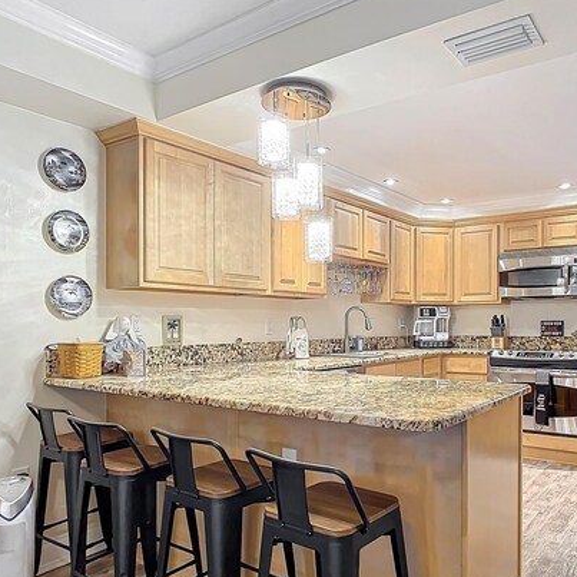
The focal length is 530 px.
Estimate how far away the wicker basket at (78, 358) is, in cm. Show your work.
Opposite edges: (57, 360), (103, 360)
Physical size ≈ 22.9 cm
Size in the image = 103 - 57 = 46 px
Depth = focal length * physical size / size in the image = 530 * 22.9 / 46 = 263.8 cm
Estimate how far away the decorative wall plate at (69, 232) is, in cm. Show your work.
Opposite edges: (42, 232), (90, 232)
Physical size ≈ 25.1 cm
Size in the image = 90 - 42 = 48 px
Depth = focal length * physical size / size in the image = 530 * 25.1 / 48 = 277.1 cm
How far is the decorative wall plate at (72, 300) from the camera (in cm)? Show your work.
Opposite edges: (45, 297), (93, 297)
Physical size ≈ 25.5 cm
Size in the image = 93 - 45 = 48 px
Depth = focal length * physical size / size in the image = 530 * 25.5 / 48 = 281.6 cm
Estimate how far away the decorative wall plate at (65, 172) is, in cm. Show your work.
Opposite edges: (39, 170), (86, 170)
Physical size ≈ 24.9 cm
Size in the image = 86 - 39 = 47 px
Depth = focal length * physical size / size in the image = 530 * 24.9 / 47 = 280.8 cm
